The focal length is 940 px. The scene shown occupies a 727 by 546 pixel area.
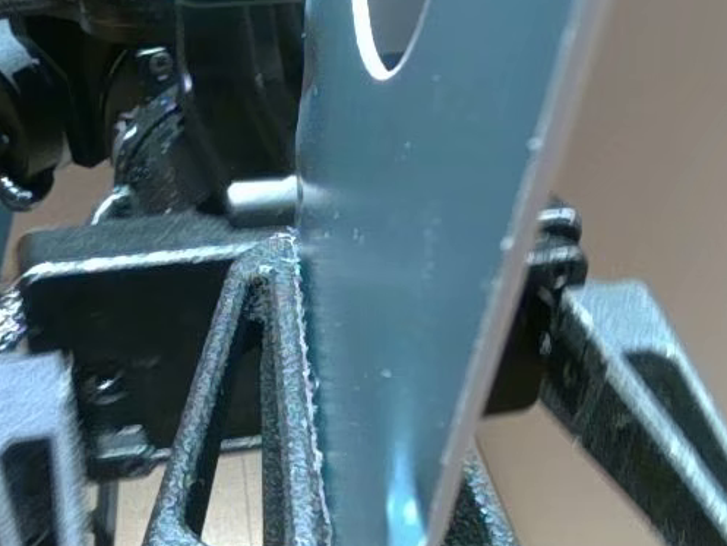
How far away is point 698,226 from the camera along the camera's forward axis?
2.172ft

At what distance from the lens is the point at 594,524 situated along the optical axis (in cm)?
96.3

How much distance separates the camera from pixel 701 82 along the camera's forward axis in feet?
2.055

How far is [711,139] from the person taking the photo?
627 millimetres
